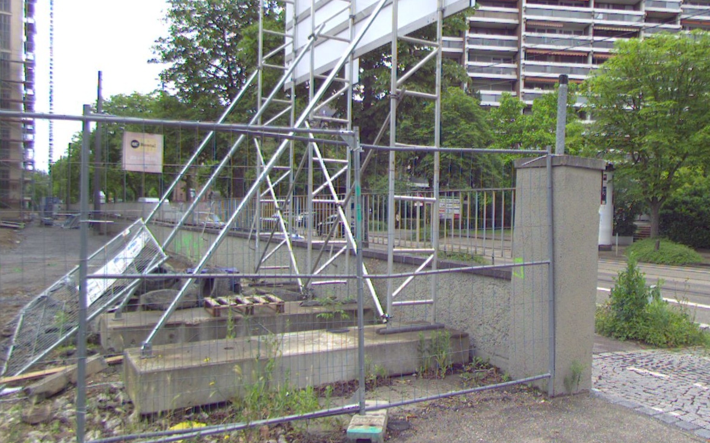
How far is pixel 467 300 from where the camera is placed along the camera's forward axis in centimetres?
587

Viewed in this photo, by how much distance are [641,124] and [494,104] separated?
27.1 meters

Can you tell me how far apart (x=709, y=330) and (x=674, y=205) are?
2508 centimetres

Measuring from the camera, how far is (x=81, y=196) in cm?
352

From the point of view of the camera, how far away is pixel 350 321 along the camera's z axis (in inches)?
289

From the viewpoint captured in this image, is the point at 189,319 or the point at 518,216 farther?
the point at 189,319

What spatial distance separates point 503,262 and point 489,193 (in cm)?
76

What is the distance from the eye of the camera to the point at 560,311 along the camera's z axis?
15.5ft

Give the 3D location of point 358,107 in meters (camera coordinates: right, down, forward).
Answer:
(0.13, -3.10, 16.81)

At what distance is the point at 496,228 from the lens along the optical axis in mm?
5640

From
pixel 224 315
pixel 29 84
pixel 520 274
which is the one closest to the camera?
pixel 520 274

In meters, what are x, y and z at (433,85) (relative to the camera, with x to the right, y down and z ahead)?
(0.81, -1.33, 5.99)

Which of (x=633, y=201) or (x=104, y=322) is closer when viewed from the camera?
(x=104, y=322)

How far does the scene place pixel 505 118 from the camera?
5262 cm

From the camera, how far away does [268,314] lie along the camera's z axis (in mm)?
6867

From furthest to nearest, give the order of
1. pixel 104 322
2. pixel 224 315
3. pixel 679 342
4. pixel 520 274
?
pixel 679 342 → pixel 104 322 → pixel 224 315 → pixel 520 274

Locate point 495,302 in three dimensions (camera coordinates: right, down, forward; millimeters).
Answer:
(1332, 730, 5474)

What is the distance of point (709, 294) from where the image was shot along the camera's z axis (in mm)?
11894

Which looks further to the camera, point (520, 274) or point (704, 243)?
point (704, 243)

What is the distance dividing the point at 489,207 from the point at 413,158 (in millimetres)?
38837

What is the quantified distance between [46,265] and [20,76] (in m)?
60.7

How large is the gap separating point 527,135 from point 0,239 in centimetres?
3736

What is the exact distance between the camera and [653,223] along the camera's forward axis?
31042 millimetres
